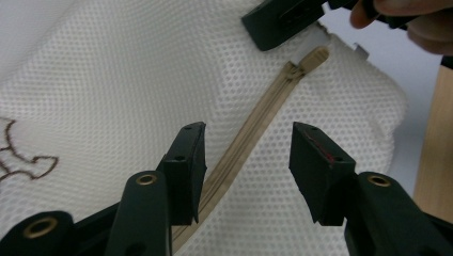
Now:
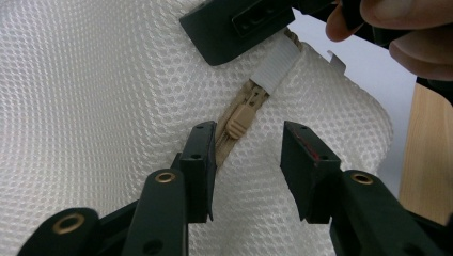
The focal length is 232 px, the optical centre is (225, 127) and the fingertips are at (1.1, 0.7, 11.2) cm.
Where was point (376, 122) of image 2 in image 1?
[393, 96]
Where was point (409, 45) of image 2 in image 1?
[421, 28]
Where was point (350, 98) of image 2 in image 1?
[372, 78]
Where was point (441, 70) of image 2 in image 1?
[449, 47]
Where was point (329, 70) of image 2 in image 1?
[354, 56]
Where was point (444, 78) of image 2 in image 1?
[452, 53]
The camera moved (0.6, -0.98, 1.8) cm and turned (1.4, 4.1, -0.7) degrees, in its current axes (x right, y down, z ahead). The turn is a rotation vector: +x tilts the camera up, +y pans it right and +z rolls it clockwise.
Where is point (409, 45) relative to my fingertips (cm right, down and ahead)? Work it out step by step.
Same point in image 1: (421, 28)
Lens distortion: small, but the shift is too small to rely on once the turn is undone
Estimated depth ~ 11.9 cm
Right of the camera ~ 9.6 cm
Down from the camera ~ -4.3 cm
Offset = (right, down, depth) - fingertips = (9.6, -4.3, 11.9) - (1.1, 0.7, 11.2) = (8.5, -5.0, 0.7) cm
Would closing now pinch that exact spot? no
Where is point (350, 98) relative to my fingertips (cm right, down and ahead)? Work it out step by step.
Same point in image 1: (372, 78)
Lens distortion: small
Corrected for the turn = (372, 78) rotated by (-1.4, -4.1, 0.7) degrees = (350, 87)
Shift in y = 87 - 98 = -11 px
Pixels from centre = 87 - 127 = -40 px
Depth = (focal length * move down - pixels from centre * move ahead) / shift = (232 * (-0.98) - (-40) * 1.8) / (-11) = (-227.36 - (-72)) / (-11) = -155.36 / (-11) = 14.1 cm
Right of the camera = (x - centre x) * depth / focal length = (350 - 225) * 14.1 / 232 = 7.6 cm
Down from the camera = (y - centre y) * depth / focal length = (98 - 127) * 14.1 / 232 = -1.8 cm
Offset = (right, down, depth) - fingertips = (7.6, -1.8, 14.1) - (1.1, 0.7, 11.2) = (6.5, -2.5, 2.9) cm
Would closing now pinch that exact spot? no
